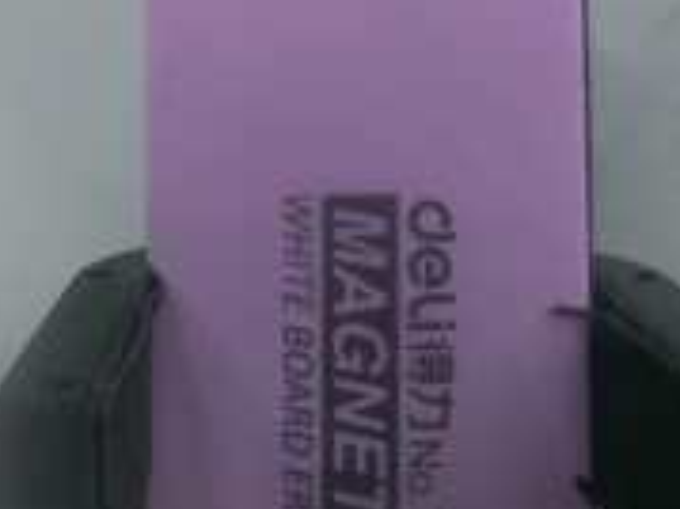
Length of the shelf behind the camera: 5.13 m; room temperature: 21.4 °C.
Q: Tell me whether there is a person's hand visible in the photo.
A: No, there is no person's hand in view.
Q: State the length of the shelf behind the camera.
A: The shelf behind the camera is 5.13 m long.
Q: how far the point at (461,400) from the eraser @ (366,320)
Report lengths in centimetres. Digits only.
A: 1.2
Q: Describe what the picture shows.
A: A purple Deli magnetic whiteboard eraser with dark printed lettering sits between two dark gripper fingers against a plain greyish-white background.
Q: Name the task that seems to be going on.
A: Gripping a whiteboard eraser
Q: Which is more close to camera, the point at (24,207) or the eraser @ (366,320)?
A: eraser @ (366,320)
